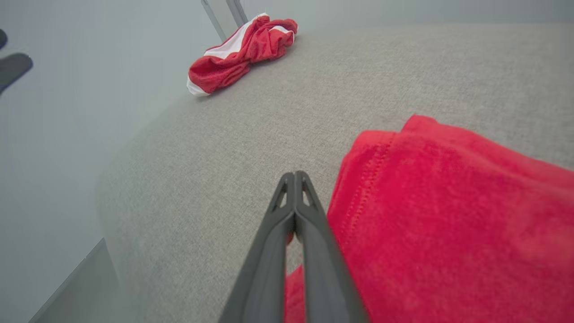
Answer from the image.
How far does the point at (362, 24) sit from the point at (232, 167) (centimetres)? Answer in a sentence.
The point at (232, 167) and the point at (362, 24) sit about 56.0 centimetres from each other.
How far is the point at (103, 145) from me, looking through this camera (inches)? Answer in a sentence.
The estimated depth of the point at (103, 145) from the camera is 23.6 inches.
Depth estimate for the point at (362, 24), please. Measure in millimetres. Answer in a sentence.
The point at (362, 24) sits 563 millimetres from the camera.
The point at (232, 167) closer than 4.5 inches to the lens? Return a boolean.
False
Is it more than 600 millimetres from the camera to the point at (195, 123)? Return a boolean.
False
